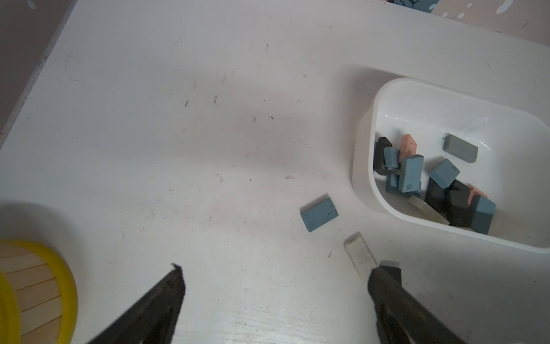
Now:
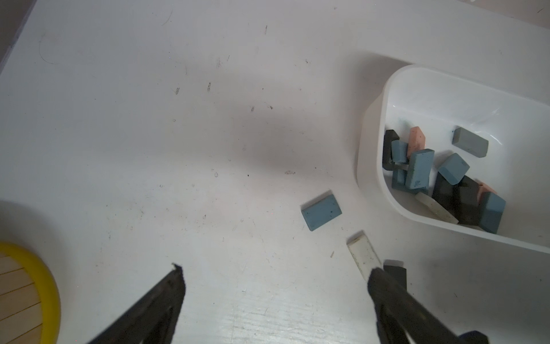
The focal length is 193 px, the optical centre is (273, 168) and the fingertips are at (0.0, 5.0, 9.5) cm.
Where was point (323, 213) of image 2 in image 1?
[321, 215]
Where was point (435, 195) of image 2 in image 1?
[428, 198]
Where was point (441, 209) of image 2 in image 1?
[433, 211]
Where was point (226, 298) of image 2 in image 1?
[230, 295]
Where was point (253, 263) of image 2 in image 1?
[255, 262]
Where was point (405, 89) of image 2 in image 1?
[395, 100]
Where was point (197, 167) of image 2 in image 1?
[203, 173]
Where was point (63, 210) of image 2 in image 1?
[82, 212]
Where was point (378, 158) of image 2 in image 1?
[369, 164]
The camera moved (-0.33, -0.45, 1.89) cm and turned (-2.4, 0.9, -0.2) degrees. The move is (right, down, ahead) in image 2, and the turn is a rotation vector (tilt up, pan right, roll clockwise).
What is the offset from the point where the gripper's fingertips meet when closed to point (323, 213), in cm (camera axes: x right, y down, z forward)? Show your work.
Match in image 1: (321, 215)
Lens distortion: small
Corrected for the turn = (321, 215) rotated by (2.4, -0.9, 0.2) degrees = (317, 207)
Shift in x = 317 - 323 = -6 px, too small to triangulate
Depth by eye: about 23.3 cm
Right of the camera: about 6.0 cm
Down from the camera: about 5.2 cm
From the fingertips = (right, down, depth) - fingertips = (6.0, 5.2, 23.3) - (0.0, 5.0, 9.5) = (6.0, 0.2, 13.8) cm
If I closed now, would that point be between the fingertips? no
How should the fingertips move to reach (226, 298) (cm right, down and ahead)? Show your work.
Match in image 1: (230, 295)
Lens distortion: small
Corrected for the turn = (230, 295) rotated by (2.4, -0.9, 0.2) degrees = (228, 284)
Shift in y = 284 - 298 = -14 px
Pixels from centre = 284 - 168 = 116 px
Depth = (focal length * move down - pixels from centre * move ahead) / shift = (193 * (-0.45) - 116 * 1.89) / (-14) = (-86.85 - 219.24) / (-14) = -306.09 / (-14) = 21.9 cm
Right of the camera: about -5.4 cm
Down from the camera: about 13.8 cm
From the fingertips = (right, down, depth) - fingertips = (-5.4, 13.8, 21.9) - (0.0, 5.0, 9.5) = (-5.4, 8.8, 12.4) cm
If I closed now, would that point be between the fingertips? no
